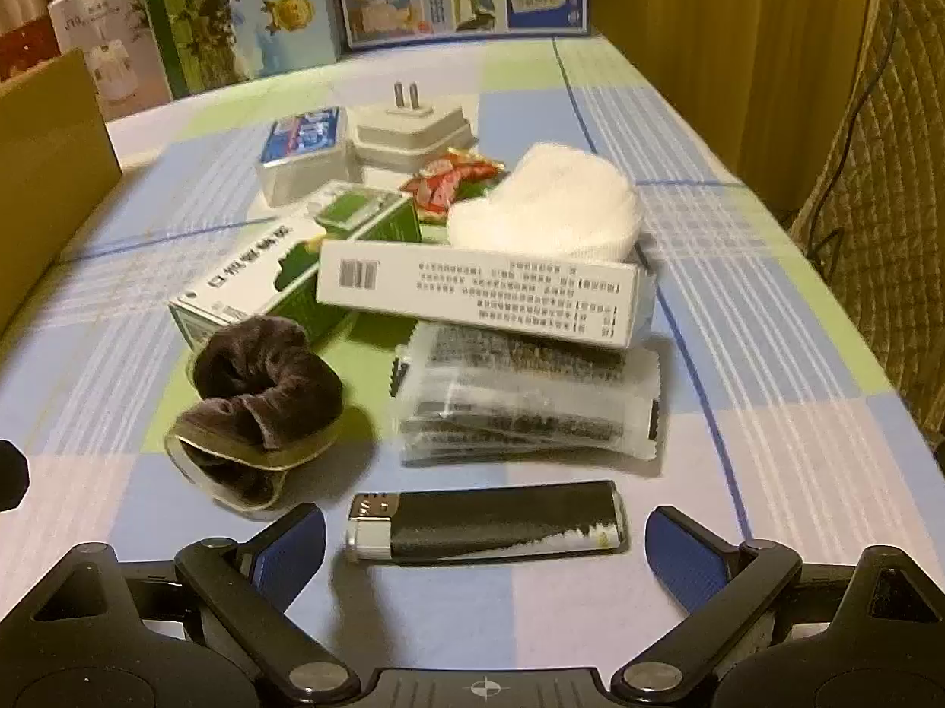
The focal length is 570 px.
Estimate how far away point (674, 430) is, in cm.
19.5
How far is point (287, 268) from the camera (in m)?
0.229
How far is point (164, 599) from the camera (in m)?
0.079
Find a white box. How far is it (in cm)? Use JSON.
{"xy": [479, 292], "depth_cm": 19.3}
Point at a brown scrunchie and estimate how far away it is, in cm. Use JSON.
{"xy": [259, 410], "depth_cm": 16.6}
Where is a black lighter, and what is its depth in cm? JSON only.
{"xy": [487, 524], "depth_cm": 16.4}
